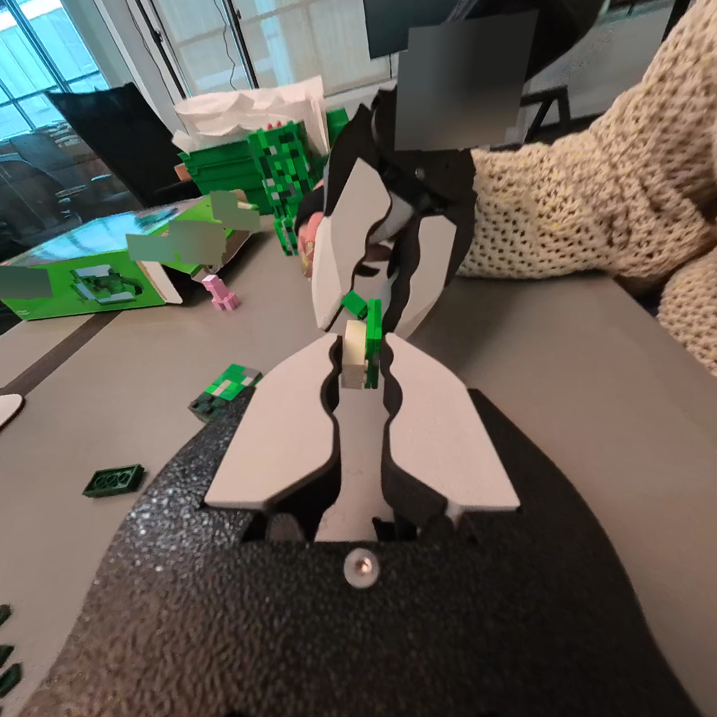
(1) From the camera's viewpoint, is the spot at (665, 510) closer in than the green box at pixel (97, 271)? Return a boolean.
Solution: true
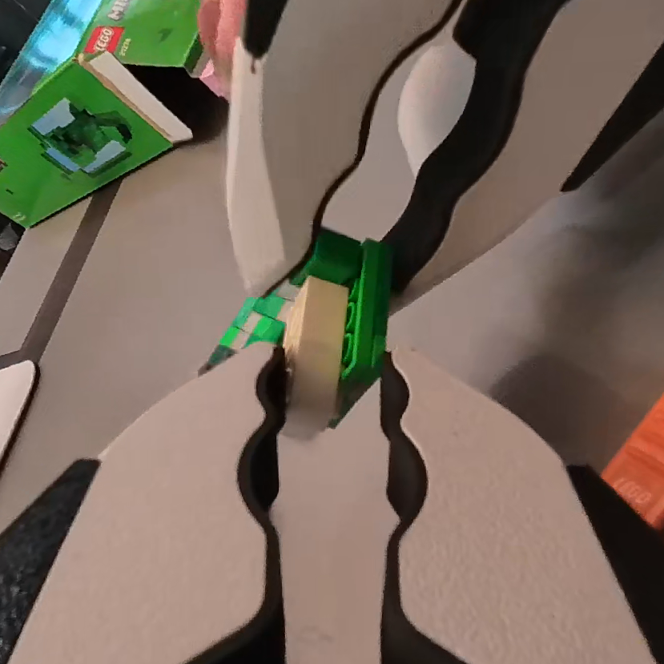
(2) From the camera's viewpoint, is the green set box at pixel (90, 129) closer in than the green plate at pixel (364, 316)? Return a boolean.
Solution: false
